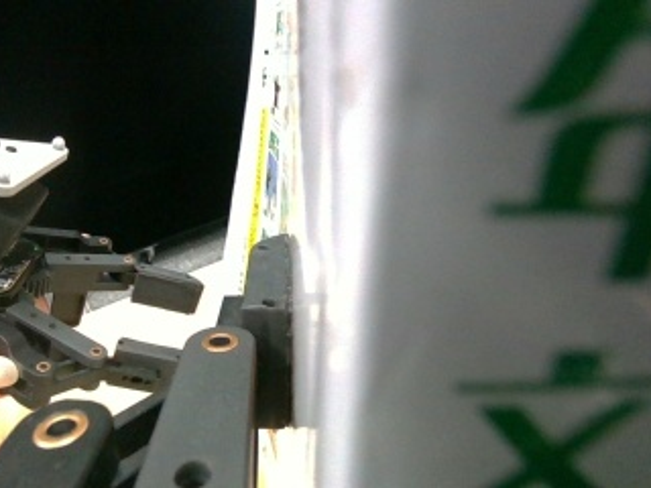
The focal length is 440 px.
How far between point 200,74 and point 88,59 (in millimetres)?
313

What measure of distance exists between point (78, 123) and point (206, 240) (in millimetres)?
630

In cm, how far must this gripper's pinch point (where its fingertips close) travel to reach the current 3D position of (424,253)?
7.0

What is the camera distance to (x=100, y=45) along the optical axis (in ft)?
3.47

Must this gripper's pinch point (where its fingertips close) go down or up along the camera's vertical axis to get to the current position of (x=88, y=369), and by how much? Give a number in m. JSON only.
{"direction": "down", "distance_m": 0.048}

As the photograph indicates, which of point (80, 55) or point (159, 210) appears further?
point (159, 210)

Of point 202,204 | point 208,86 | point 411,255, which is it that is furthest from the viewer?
point 202,204

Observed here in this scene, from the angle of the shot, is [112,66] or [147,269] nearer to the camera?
[147,269]

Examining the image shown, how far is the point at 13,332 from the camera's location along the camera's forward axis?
0.17 metres

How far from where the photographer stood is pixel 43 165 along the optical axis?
17.9 centimetres

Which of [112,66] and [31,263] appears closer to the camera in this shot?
[31,263]

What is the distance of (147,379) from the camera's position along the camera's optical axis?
197mm

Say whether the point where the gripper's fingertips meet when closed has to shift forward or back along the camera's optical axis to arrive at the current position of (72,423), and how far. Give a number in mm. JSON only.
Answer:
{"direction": "back", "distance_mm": 50}

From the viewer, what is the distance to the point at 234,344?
80 mm

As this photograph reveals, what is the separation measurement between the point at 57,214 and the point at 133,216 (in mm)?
223

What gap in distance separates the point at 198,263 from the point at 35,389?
1.39 metres

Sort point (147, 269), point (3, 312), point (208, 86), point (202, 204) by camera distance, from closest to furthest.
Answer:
point (3, 312), point (147, 269), point (208, 86), point (202, 204)

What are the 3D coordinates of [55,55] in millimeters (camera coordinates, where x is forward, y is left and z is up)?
(1004, 648, 453)

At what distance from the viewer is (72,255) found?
228 millimetres

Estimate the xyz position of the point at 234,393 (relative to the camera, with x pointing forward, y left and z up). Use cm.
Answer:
(6.8, 1.4, -2.3)

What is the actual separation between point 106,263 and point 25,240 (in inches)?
1.61

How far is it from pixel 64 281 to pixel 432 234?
0.23 meters

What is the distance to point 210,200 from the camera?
1.52 metres

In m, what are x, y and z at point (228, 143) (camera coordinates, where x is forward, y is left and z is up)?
(1.448, 0.323, 0.335)

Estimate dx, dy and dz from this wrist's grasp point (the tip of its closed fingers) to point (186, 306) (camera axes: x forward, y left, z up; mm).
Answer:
(144, 82, -30)

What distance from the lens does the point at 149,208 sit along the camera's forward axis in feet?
4.52

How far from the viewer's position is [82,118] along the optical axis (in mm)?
1109
